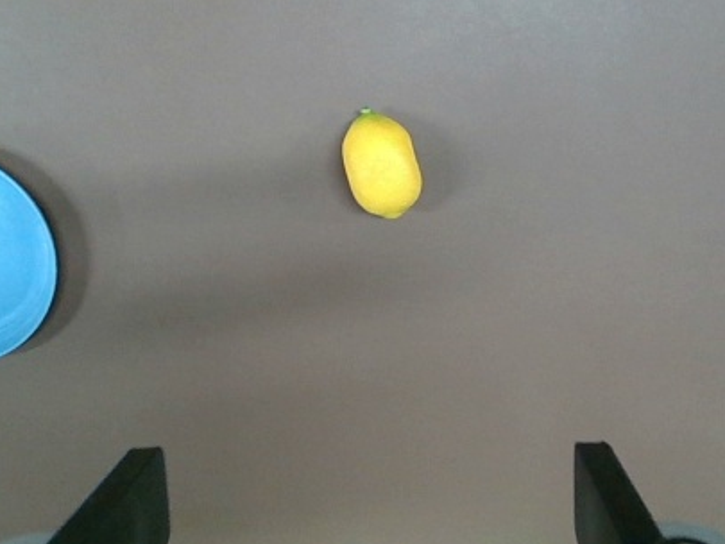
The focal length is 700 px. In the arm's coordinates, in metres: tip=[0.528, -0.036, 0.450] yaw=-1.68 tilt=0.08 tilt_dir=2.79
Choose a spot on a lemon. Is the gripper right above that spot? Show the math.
Lemon: at (380, 158)
Spot straight below the gripper: (408, 180)
Offset right in the picture ≈ -0.023 m
Offset up in the picture ≈ 0.018 m
Picture right, in the arm's axes = (cos(yaw), sin(yaw)) = (cos(-1.68), sin(-1.68)) = (-0.109, -0.994)
Picture up, in the arm's axes = (-sin(yaw), cos(yaw)) = (0.994, -0.109)
Move = offset right × picture right + offset up × picture up = -0.023 × (-0.109, -0.994) + 0.018 × (0.994, -0.109) = (0.020, 0.021) m
Goal = tip + move = (0.528, -0.036) + (0.020, 0.021) = (0.548, -0.015) m
Length of the move = √(0.020² + 0.021²) = 0.029 m
Lined up (within 0.02 m)? 0.029 ≥ 0.02, so no
